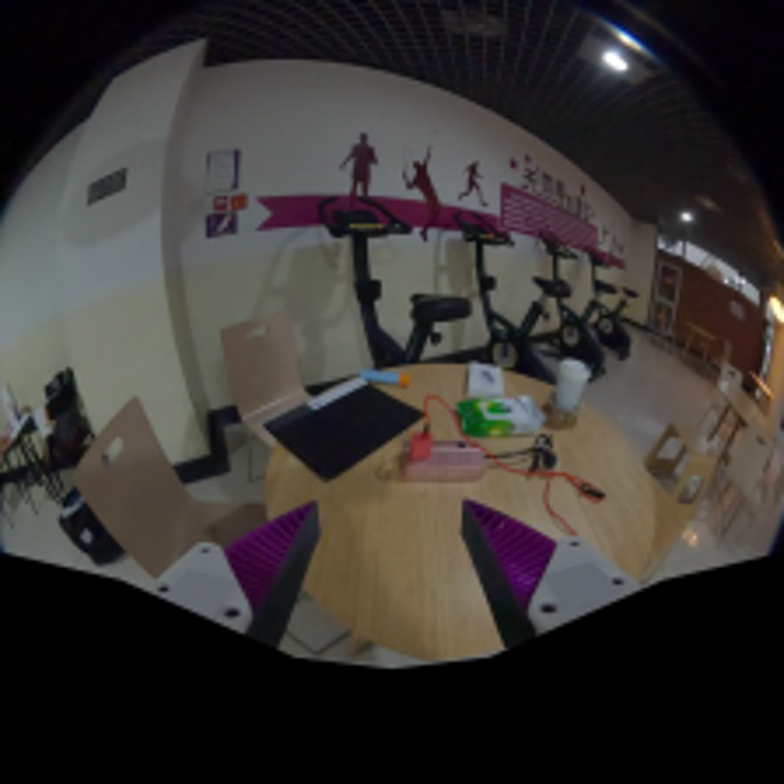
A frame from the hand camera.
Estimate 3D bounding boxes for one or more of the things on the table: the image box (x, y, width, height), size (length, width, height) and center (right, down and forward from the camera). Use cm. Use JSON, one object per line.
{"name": "pink power strip", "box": [402, 441, 84, 42], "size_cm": [16.2, 6.9, 3.5], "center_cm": [9.9, 14.2, 58.1]}

